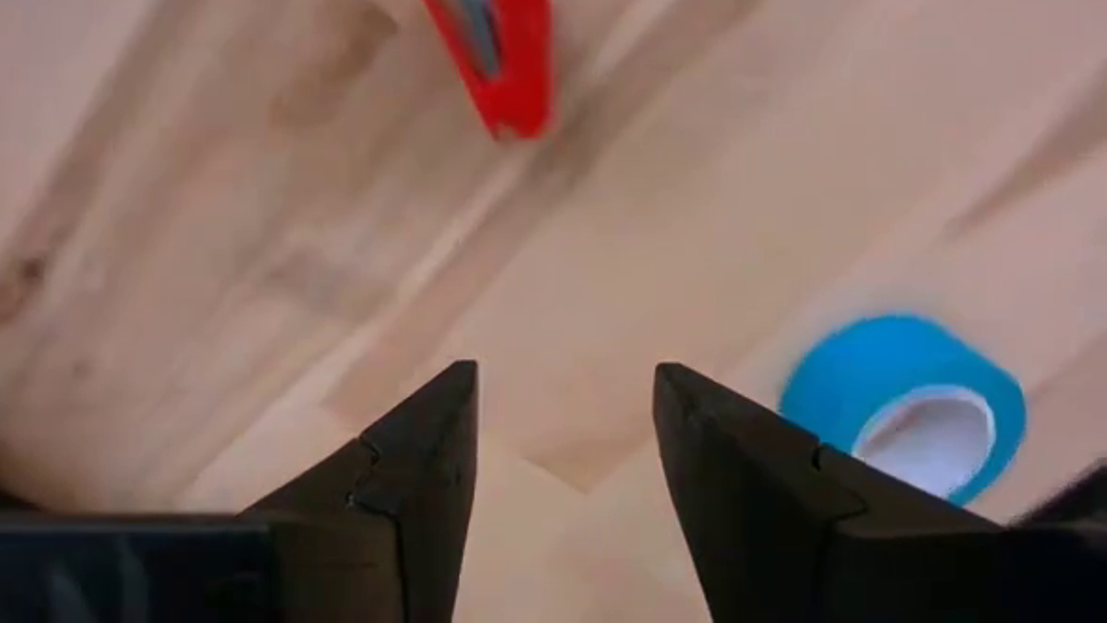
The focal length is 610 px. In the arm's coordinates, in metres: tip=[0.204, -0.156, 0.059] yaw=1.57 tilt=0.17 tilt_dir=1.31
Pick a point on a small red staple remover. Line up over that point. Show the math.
Small red staple remover: pixel (496, 34)
Where the gripper would land: (508, 272)
Offset right in the picture ≈ -0.004 m
Offset up in the picture ≈ 0.060 m
Picture right, in the arm's axes = (cos(yaw), sin(yaw)) = (cos(1.57), sin(1.57)) = (0.001, 1.000)
Picture up, in the arm's axes = (-sin(yaw), cos(yaw)) = (-1.000, 0.001)
Move = offset right × picture right + offset up × picture up = -0.004 × (0.001, 1.000) + 0.060 × (-1.000, 0.001) = (-0.060, -0.004) m
New position = tip + move = (0.204, -0.156) + (-0.060, -0.004) = (0.144, -0.160) m
Length of the move = √((-0.060)² + (-0.004)²) = 0.060 m
Lined up before moving (within 0.02 m)? 0.060 ≥ 0.02, so no
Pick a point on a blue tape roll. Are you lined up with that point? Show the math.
Blue tape roll: pixel (902, 403)
Where the gripper would land: (508, 272)
Offset right in the picture ≈ 0.104 m
Offset up in the picture ≈ -0.034 m
Picture right, in the arm's axes = (cos(yaw), sin(yaw)) = (cos(1.57), sin(1.57)) = (0.001, 1.000)
Picture up, in the arm's axes = (-sin(yaw), cos(yaw)) = (-1.000, 0.001)
Move = offset right × picture right + offset up × picture up = 0.104 × (0.001, 1.000) + (-0.034) × (-1.000, 0.001) = (0.034, 0.104) m
New position = tip + move = (0.204, -0.156) + (0.034, 0.104) = (0.238, -0.052) m
Length of the move = √(0.034² + 0.104²) = 0.109 m
Lined up (within 0.02 m)? 0.109 ≥ 0.02, so no
